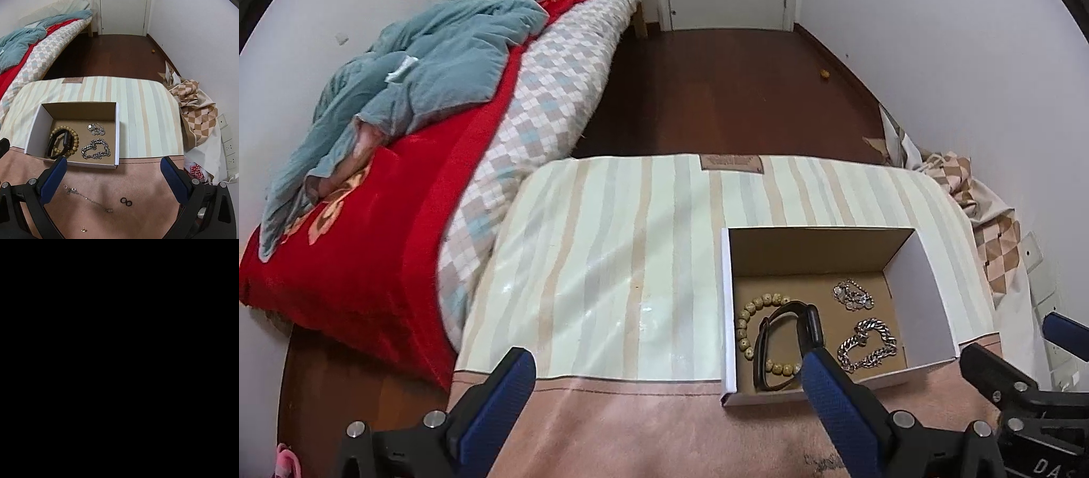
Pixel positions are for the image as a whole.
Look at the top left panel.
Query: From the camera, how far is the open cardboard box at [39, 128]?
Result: 20.7 cm.
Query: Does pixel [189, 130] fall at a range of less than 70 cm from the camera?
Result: Yep
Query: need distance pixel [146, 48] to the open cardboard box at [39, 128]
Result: Estimated: 180.2 cm.
